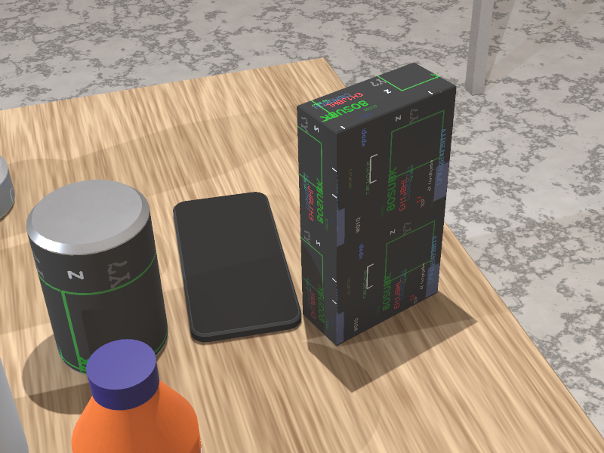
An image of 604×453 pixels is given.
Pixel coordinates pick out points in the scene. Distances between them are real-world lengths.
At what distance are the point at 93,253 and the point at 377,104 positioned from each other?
0.19m

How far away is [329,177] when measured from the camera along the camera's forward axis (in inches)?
20.75

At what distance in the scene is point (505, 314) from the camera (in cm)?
62.5

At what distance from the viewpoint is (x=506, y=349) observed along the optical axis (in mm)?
599

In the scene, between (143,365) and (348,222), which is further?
(348,222)

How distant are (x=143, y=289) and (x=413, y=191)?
7.05 inches

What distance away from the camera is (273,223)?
701 mm

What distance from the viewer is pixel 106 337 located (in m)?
0.56

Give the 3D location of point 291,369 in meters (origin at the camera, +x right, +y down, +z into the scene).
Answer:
(-0.007, 0.093, 0.588)

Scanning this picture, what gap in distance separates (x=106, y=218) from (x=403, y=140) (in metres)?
0.18

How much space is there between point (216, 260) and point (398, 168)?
0.588 feet

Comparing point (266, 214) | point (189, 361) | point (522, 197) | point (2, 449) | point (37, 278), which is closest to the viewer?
point (2, 449)

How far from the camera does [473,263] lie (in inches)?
26.37

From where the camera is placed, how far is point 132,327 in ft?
1.85

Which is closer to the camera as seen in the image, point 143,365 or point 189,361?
point 143,365

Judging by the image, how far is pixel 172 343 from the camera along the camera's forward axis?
0.61 m

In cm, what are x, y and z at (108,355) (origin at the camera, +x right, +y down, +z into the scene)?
(-8.5, 5.7, 39.4)

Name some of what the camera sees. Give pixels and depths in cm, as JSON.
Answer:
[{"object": "box", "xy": [373, 198], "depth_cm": 54.9}, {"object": "can", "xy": [97, 268], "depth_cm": 52.7}]
